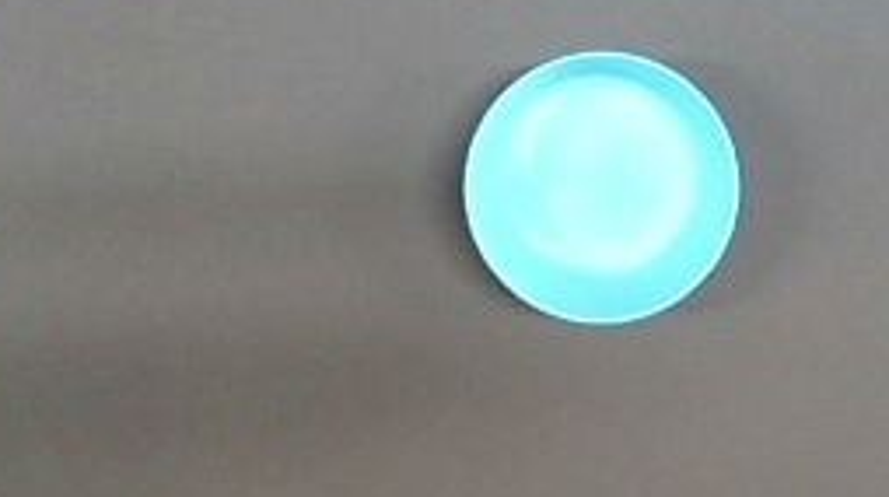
The true width of the blue bowl at [600, 187] is 125 millimeters.
The camera sees the blue bowl at [600, 187] at a depth of 628 millimeters.
